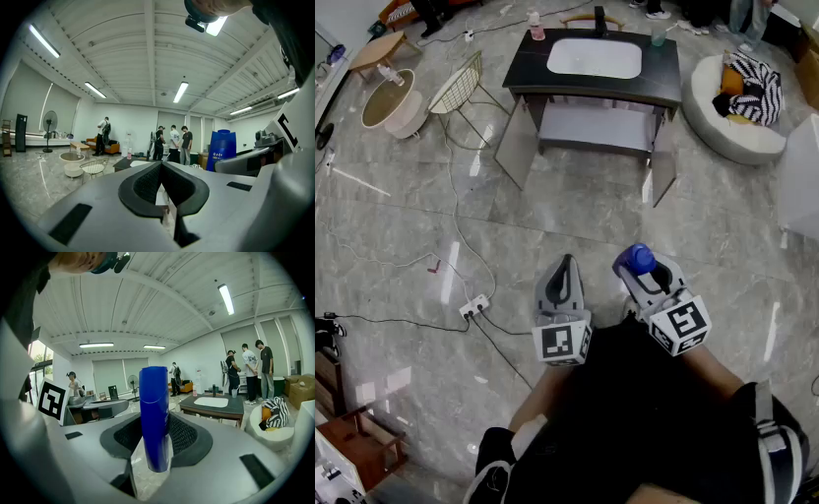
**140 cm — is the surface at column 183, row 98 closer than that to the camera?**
No.

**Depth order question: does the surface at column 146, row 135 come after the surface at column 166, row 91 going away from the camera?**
Yes.

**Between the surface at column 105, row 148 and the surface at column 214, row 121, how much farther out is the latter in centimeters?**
109 cm.

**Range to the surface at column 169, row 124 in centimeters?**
379 cm.

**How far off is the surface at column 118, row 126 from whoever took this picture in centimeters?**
356 cm.

